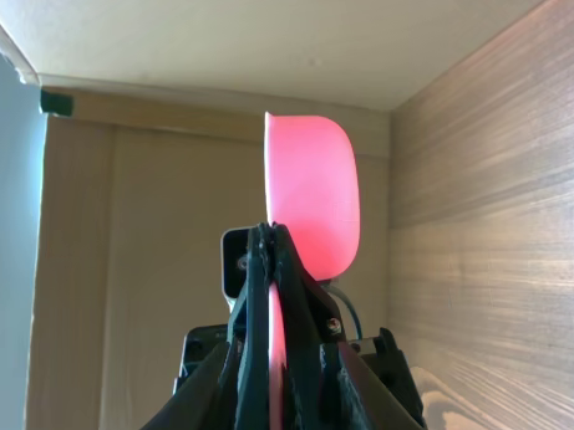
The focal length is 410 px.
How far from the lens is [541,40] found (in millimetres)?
532

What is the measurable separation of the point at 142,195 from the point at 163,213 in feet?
0.18

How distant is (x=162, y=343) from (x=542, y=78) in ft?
2.66

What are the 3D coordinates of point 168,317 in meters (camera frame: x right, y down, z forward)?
(-0.248, 0.215, 0.844)

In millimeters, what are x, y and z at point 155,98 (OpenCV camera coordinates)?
(-273, -241, 831)

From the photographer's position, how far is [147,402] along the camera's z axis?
32.91 inches

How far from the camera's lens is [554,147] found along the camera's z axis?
50.3cm

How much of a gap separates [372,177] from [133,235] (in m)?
0.54

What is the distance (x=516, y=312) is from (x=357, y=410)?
576mm

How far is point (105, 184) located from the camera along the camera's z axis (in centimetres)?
82.6

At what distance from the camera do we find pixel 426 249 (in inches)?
30.33

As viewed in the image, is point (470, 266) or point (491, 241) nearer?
point (491, 241)

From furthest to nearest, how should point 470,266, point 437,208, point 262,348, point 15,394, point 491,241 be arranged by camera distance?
point 15,394, point 437,208, point 470,266, point 491,241, point 262,348

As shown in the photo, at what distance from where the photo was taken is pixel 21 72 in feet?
2.50

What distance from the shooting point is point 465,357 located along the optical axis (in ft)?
2.11

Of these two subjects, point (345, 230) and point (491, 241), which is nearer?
point (345, 230)

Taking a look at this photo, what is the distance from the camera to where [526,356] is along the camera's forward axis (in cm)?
52.7

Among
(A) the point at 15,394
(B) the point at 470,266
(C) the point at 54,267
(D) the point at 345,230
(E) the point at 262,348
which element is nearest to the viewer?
(E) the point at 262,348

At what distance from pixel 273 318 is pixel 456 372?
658 millimetres

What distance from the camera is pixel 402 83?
0.79 m

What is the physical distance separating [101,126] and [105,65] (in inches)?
5.35

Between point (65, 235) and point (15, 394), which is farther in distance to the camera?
point (15, 394)

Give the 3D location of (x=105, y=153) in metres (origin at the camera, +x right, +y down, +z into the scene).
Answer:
(-0.374, -0.127, 0.825)
